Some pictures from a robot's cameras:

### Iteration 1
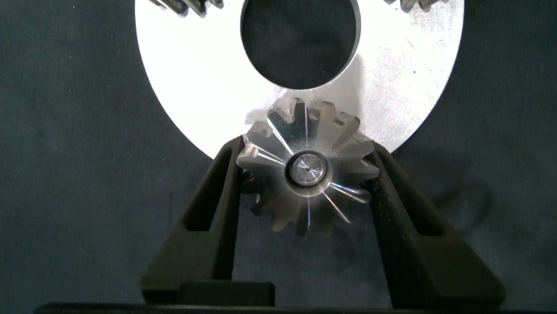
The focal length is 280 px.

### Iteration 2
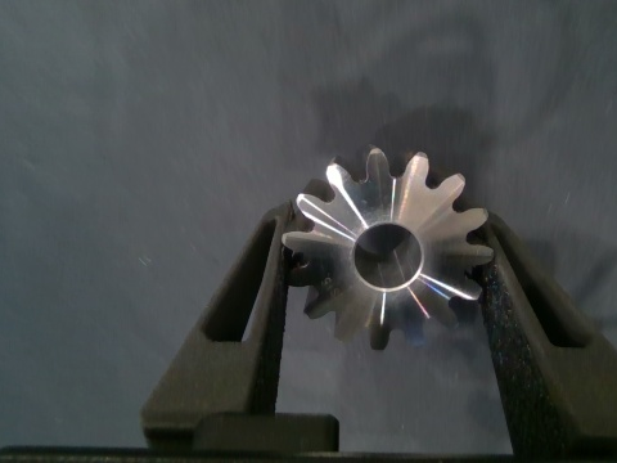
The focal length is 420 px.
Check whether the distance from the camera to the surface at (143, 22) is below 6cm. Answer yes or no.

no

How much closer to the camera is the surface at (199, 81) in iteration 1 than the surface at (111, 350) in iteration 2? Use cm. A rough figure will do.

7cm

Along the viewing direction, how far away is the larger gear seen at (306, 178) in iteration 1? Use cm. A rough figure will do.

10cm

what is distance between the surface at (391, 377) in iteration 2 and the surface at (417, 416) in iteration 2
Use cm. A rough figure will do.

2cm

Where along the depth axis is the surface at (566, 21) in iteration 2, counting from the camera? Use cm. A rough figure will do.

13cm

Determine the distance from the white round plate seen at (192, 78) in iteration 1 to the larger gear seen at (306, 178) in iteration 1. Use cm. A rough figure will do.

7cm

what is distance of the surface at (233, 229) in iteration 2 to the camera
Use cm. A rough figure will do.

17cm

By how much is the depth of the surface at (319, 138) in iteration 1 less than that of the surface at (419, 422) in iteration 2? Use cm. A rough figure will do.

8cm

